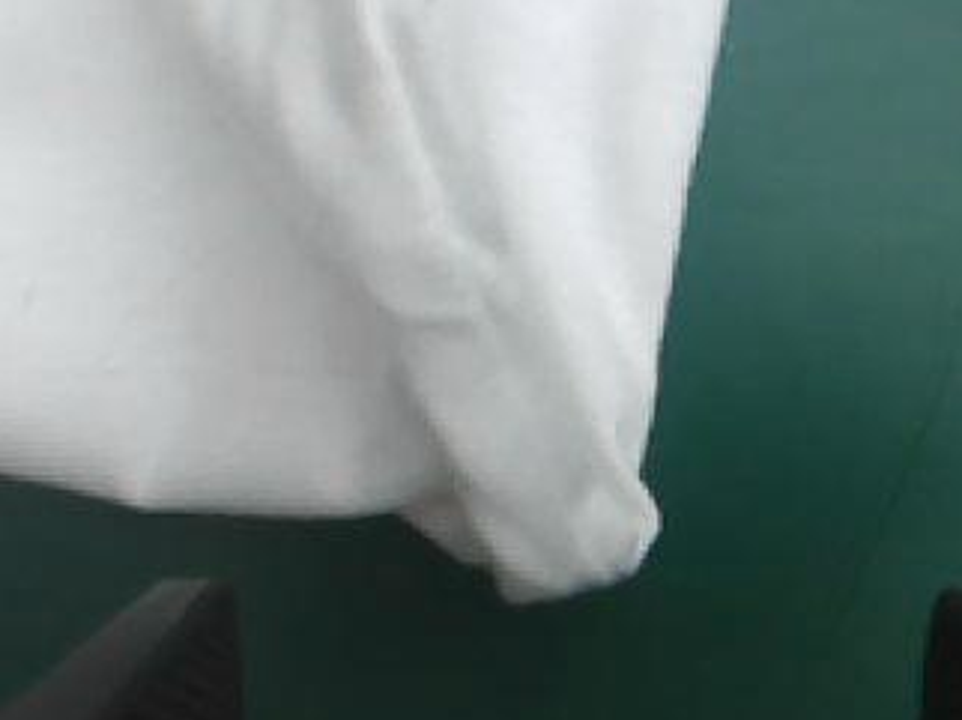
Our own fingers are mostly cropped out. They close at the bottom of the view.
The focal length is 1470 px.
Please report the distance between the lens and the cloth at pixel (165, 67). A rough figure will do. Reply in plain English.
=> The depth is 6 inches.
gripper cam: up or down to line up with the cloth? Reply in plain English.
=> Move the hand up.
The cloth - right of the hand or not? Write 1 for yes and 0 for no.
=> 0
